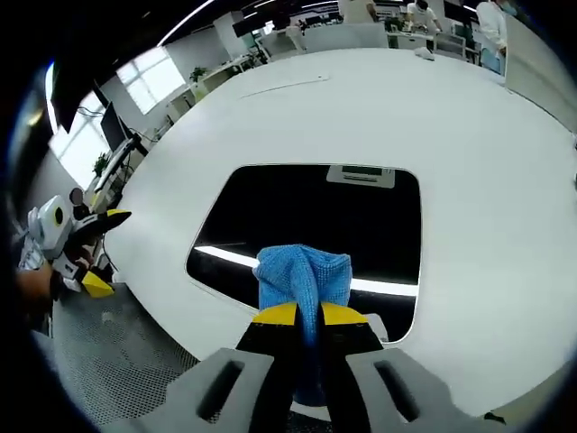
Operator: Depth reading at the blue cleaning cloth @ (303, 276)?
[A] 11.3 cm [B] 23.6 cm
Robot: A
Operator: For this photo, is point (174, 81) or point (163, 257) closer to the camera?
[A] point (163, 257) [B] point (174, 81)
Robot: A
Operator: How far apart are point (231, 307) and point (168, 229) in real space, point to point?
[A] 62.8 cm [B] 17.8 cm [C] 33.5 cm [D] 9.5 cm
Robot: B
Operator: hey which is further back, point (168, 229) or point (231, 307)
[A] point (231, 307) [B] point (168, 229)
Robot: B
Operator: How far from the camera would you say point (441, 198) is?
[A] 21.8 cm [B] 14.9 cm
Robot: B
